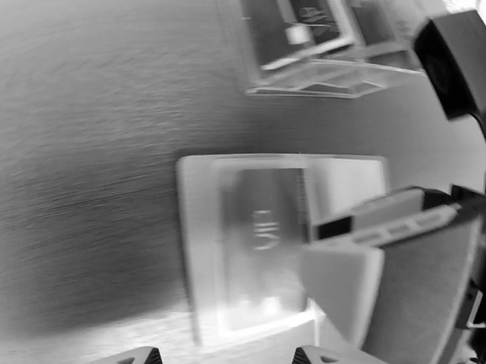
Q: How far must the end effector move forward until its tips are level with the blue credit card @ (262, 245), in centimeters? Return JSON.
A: {"estimate_cm": 7.1}
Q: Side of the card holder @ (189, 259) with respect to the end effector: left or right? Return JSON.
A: {"estimate": "left"}
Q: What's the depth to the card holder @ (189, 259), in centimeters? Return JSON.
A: {"estimate_cm": 14.2}
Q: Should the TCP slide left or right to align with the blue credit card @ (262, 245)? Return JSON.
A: {"estimate": "right"}
